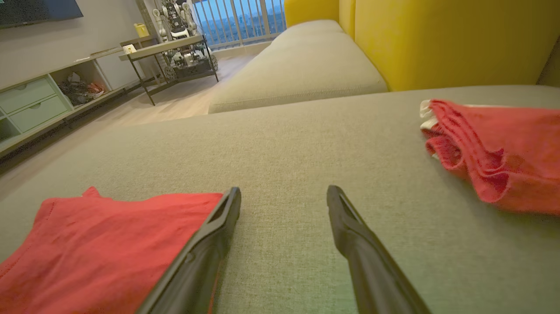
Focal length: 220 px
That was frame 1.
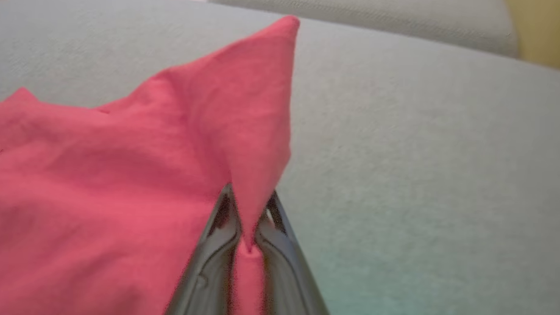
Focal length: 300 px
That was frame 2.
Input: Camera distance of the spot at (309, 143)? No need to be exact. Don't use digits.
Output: eight inches
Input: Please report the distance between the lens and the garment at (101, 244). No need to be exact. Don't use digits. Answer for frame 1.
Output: seven inches
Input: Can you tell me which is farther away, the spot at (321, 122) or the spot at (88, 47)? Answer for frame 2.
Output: the spot at (88, 47)
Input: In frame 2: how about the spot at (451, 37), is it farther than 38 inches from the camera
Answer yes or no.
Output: no
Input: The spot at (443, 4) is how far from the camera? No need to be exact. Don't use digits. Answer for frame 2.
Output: twenty-one inches
